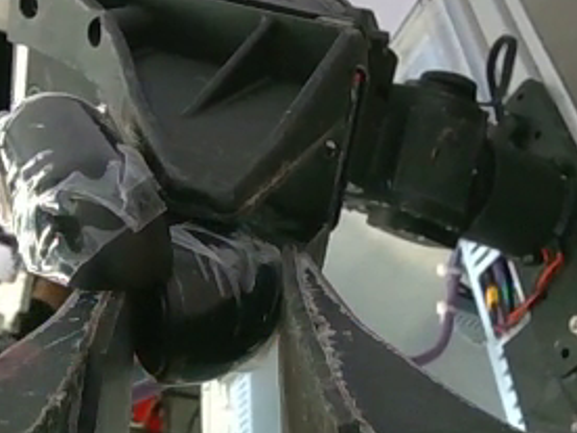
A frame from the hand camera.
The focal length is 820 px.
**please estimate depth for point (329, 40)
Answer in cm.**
About 19.8 centimetres.

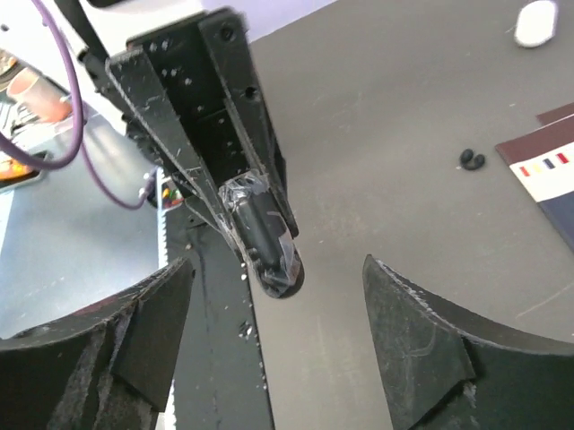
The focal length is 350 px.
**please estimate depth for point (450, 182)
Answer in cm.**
About 41.0 centimetres.

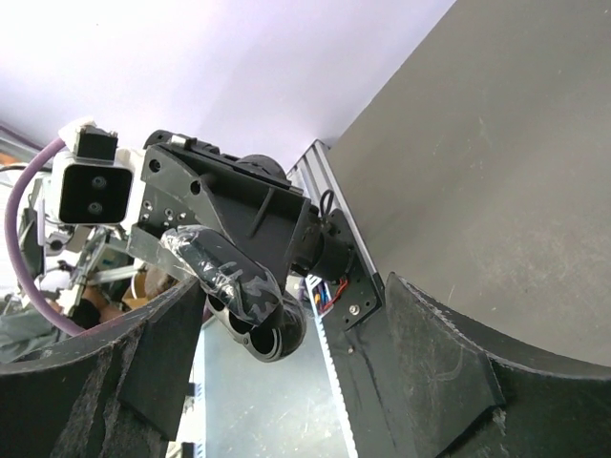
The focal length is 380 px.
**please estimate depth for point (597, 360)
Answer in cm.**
About 29.0 centimetres.

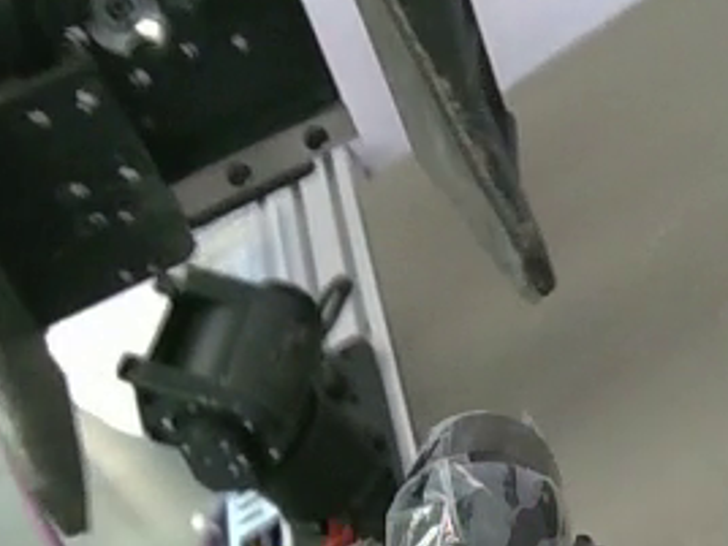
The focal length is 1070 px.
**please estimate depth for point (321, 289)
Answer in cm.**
About 71.8 centimetres.

